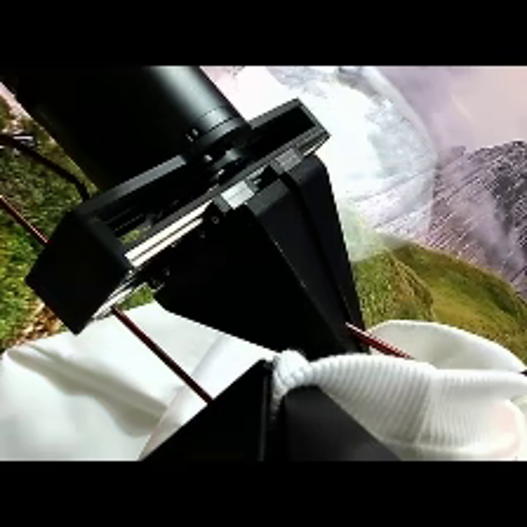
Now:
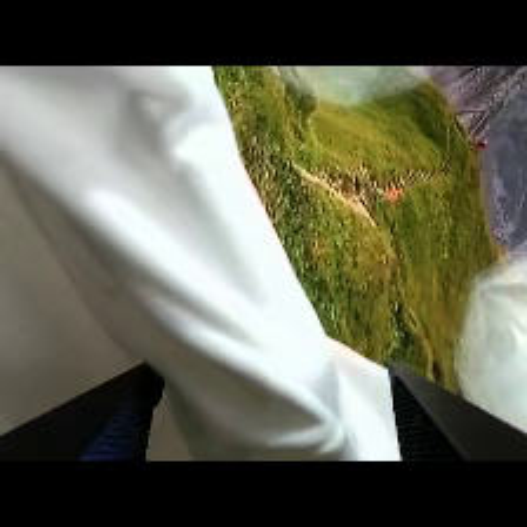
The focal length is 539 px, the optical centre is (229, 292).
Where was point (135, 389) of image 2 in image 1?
on the gripper
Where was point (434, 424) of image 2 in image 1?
on the gripper
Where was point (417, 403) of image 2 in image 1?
on the gripper
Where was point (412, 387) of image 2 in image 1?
on the gripper
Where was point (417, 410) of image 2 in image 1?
on the gripper
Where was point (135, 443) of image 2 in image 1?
on the gripper
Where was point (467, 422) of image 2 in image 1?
on the gripper
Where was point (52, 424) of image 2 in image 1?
on the gripper
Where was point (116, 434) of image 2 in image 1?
on the gripper
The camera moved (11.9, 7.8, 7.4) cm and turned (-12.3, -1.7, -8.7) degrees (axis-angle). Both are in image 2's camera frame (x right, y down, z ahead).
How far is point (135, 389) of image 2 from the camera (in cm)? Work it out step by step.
Match in image 1: it moves with the camera, so can't triangulate
Depth by eye ≈ 14.2 cm
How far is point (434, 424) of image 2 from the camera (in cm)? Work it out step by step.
Match in image 1: it moves with the camera, so can't triangulate
Depth by eye ≈ 12.9 cm
